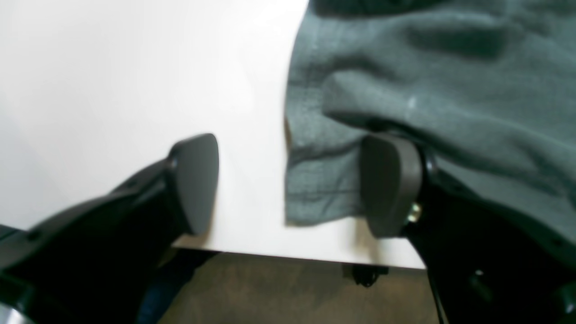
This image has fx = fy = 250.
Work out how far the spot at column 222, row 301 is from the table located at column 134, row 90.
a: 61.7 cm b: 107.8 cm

b

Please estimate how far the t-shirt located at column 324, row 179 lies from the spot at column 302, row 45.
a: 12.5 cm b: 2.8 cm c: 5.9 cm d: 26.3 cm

c

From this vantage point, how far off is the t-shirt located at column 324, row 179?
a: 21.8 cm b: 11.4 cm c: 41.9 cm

b

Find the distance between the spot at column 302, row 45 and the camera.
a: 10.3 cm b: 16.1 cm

a

